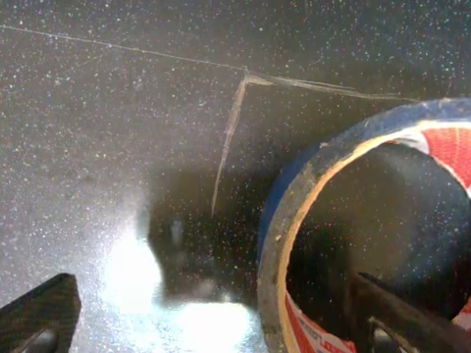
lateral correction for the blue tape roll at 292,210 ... right
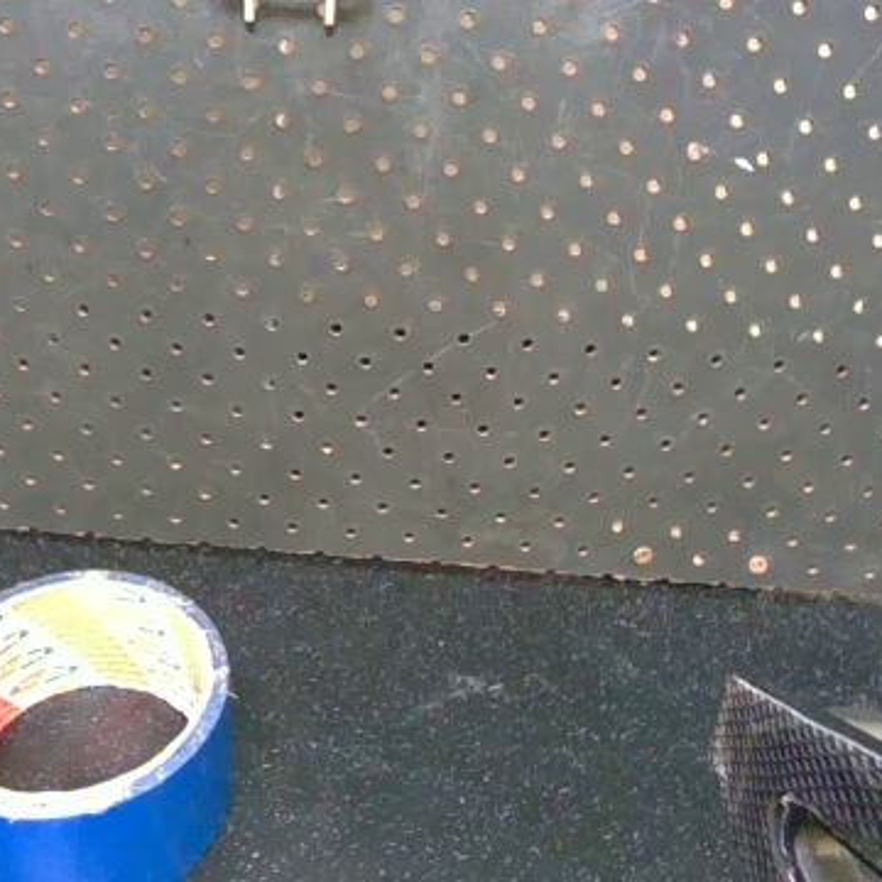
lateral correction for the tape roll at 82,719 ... left
